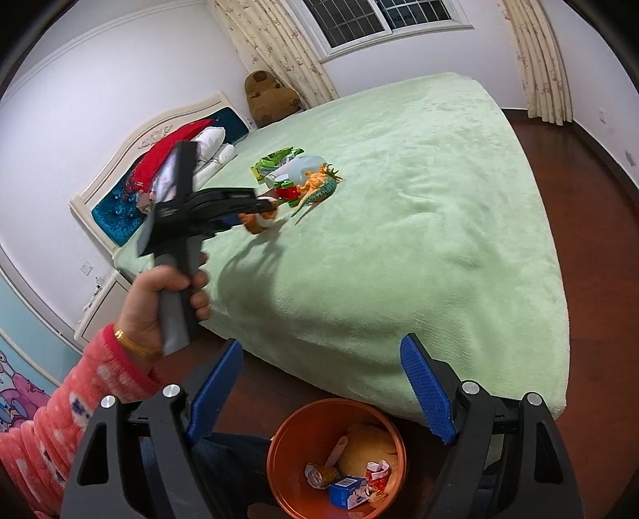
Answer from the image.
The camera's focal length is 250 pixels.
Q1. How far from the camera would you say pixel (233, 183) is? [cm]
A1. ~79.6 cm.

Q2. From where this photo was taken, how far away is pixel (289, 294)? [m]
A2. ~0.248 m.

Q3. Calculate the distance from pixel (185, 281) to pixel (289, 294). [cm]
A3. ~10.4 cm.

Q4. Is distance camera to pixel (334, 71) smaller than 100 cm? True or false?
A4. False.

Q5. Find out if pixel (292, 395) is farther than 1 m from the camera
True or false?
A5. False.

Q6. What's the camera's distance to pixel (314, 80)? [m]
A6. ~1.820 m.

